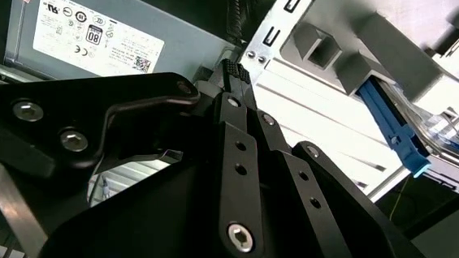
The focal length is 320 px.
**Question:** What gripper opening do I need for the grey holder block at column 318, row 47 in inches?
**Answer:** 1.4 inches

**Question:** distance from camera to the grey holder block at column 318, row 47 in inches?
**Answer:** About 13.8 inches.

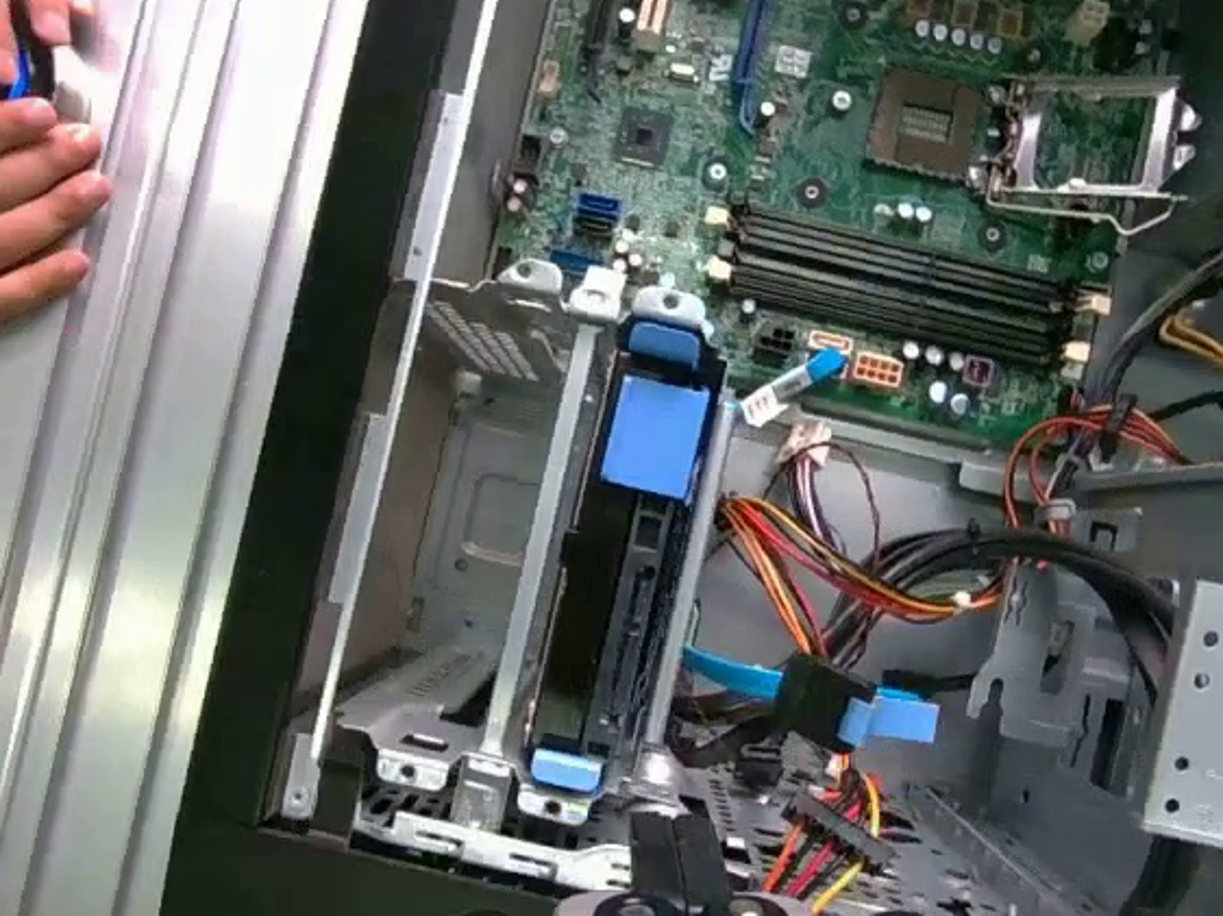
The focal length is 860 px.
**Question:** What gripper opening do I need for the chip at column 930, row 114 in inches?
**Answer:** 1.7 inches

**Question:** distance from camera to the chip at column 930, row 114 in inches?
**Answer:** About 13.6 inches.

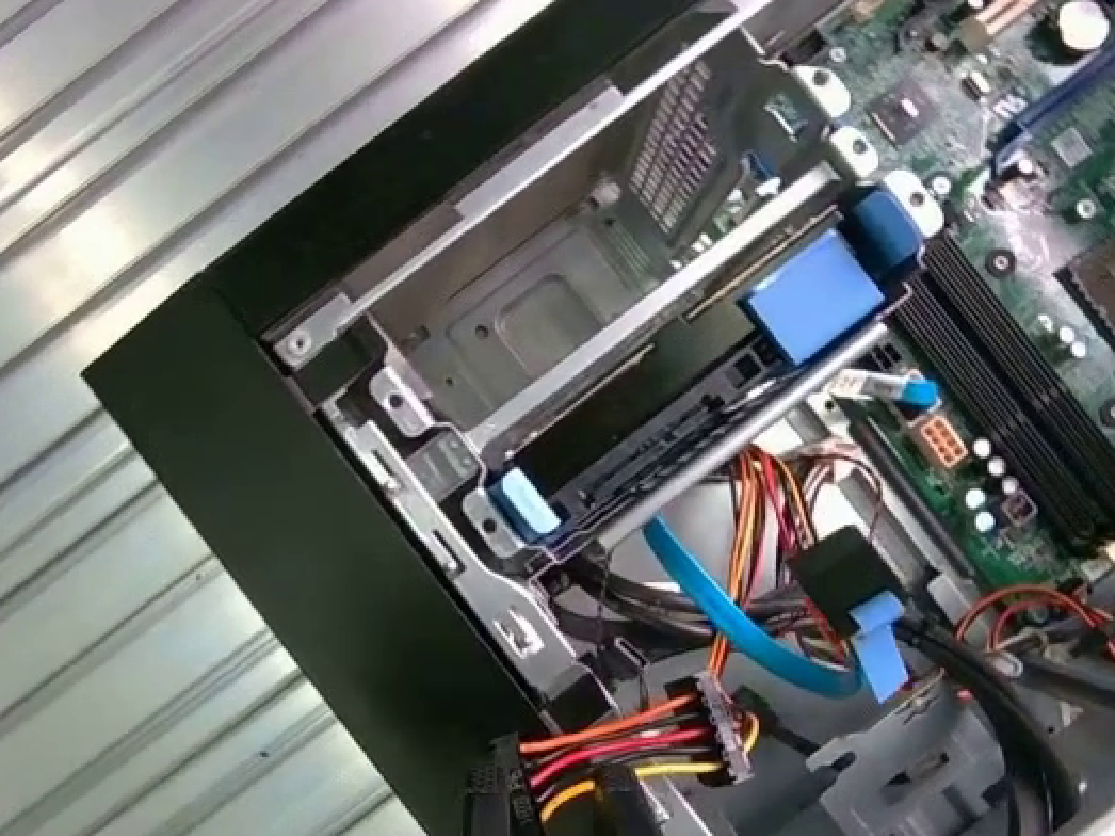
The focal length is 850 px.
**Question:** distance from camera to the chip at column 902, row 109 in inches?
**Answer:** About 13.1 inches.

